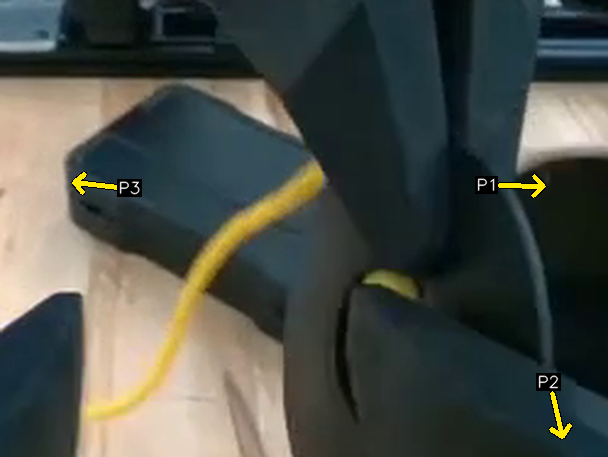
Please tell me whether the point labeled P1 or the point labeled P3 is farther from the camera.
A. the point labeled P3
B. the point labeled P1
A. the point labeled P3
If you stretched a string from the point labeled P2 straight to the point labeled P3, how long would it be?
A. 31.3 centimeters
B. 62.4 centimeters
A. 31.3 centimeters
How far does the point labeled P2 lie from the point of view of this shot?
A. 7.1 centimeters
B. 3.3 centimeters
A. 7.1 centimeters
